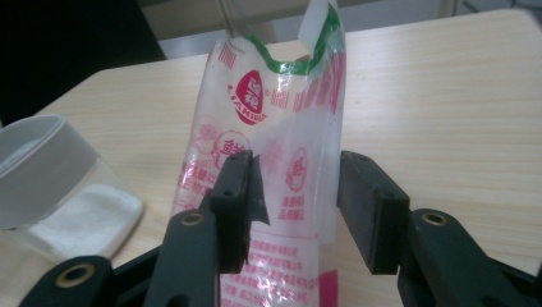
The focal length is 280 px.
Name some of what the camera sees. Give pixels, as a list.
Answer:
- bag (281, 96)

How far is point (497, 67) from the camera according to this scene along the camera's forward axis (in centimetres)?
27.0

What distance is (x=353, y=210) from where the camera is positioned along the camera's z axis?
85 mm

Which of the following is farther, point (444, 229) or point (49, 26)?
point (49, 26)

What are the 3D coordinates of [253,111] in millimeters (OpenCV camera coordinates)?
(-7, -18, 124)

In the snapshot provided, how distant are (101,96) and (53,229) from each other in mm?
403

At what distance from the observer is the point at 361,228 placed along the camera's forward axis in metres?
0.080

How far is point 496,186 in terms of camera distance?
18.3cm

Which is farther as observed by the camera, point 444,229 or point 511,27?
point 511,27

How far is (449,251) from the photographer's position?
0.056 metres

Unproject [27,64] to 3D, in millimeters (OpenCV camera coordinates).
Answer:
(-881, -323, 1001)

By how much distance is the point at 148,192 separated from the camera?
0.278 meters

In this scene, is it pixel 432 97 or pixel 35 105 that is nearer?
pixel 432 97

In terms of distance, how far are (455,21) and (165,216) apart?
422mm

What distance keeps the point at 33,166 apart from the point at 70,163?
0.071ft

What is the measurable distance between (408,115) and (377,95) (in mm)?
47

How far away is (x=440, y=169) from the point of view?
0.671 ft

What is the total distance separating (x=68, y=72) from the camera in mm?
1125
